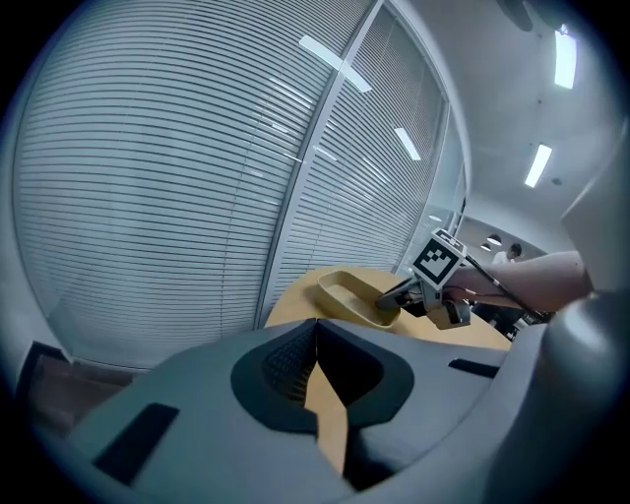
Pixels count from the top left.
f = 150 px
- container visible?
= yep
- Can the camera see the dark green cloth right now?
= nope
